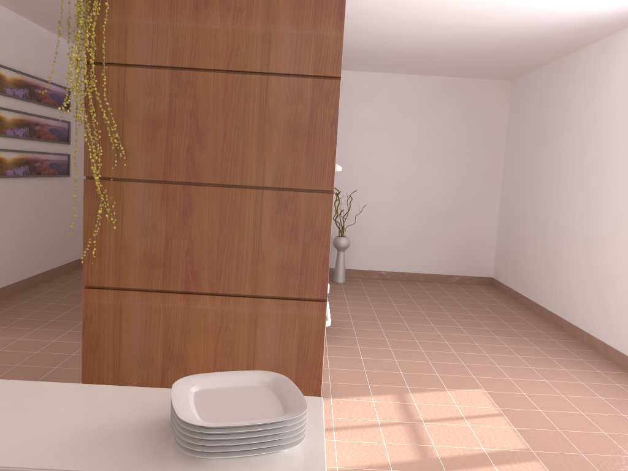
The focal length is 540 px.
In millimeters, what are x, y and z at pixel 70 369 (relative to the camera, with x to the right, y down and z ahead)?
(-1469, 809, 3285)

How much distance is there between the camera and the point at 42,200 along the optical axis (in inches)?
214

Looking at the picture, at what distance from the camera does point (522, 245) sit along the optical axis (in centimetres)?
592

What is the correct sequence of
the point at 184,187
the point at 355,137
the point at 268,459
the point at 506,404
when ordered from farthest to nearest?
the point at 355,137
the point at 506,404
the point at 184,187
the point at 268,459

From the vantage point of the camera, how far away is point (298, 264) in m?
1.99

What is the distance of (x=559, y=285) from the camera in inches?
197

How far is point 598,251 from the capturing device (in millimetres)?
4352

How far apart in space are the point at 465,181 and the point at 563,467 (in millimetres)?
4569

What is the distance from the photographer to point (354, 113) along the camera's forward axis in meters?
6.56

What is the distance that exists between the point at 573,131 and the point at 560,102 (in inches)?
17.1

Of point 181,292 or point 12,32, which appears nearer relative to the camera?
point 181,292

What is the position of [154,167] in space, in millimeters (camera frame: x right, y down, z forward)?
(-572, -245, 1946)

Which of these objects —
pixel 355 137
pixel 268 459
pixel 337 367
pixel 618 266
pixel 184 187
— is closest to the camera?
pixel 268 459

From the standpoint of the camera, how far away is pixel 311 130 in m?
1.93

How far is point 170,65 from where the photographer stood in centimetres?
191

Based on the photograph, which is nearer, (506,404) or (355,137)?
(506,404)

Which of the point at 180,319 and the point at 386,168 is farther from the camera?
the point at 386,168

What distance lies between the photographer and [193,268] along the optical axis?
1.99 meters

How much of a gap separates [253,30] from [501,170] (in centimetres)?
537

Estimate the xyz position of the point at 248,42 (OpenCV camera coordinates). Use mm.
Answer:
(-230, -673, 1898)

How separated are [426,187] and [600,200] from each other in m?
2.49

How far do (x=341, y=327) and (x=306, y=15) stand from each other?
120 inches

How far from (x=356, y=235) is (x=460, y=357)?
117 inches
